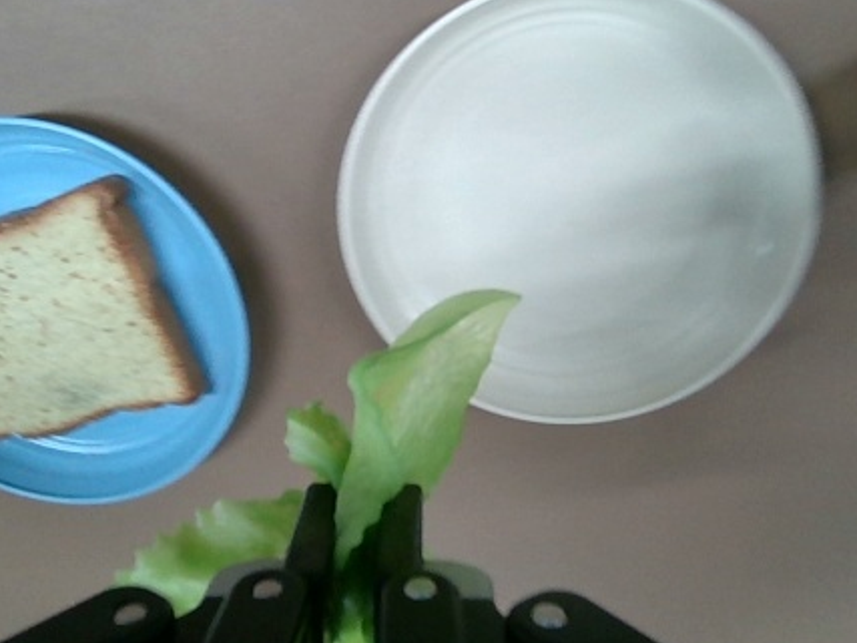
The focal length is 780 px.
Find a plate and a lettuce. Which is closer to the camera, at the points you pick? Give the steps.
Plate: pixel (589, 145), depth ~ 33.8 cm
Lettuce: pixel (416, 386), depth ~ 15.5 cm
Comparison: 15.5 < 33.8
Closer to the camera: lettuce
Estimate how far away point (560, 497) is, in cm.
40.5
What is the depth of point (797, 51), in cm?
32.4
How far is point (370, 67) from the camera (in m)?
0.34
